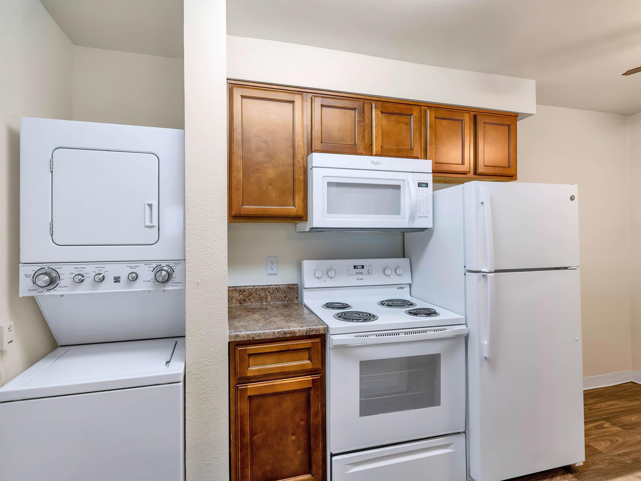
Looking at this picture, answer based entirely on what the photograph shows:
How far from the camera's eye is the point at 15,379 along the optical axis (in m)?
1.24

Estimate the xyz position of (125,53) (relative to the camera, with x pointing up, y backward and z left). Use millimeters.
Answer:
(1185, -2034, 1237)

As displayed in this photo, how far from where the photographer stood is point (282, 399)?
1.65 meters

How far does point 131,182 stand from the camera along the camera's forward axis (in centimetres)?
143

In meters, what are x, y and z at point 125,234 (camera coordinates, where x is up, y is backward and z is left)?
(0.03, -1.43, 0.87)

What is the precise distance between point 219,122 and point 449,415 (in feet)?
6.32

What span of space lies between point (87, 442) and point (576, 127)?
4.31 m

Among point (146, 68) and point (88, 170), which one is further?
point (146, 68)

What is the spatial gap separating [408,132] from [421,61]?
492 millimetres

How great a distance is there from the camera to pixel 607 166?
333 centimetres

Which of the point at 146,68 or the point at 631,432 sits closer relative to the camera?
the point at 146,68

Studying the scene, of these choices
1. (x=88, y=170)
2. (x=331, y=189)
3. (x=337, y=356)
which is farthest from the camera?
(x=331, y=189)

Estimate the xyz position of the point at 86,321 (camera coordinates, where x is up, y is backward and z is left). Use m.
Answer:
(-0.39, -1.54, 1.13)

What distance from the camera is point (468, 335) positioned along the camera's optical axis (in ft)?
6.19

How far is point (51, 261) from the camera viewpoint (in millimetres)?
1335

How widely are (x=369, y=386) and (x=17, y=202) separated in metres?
1.89

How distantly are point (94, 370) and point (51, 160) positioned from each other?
0.90 metres

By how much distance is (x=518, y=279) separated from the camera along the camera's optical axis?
1878mm

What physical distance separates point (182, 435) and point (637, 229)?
13.9 feet

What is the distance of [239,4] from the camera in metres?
1.64

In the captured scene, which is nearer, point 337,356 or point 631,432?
point 337,356

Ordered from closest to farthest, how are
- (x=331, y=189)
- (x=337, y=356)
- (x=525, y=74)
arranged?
(x=337, y=356) < (x=331, y=189) < (x=525, y=74)

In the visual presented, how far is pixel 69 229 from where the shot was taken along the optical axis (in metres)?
1.36
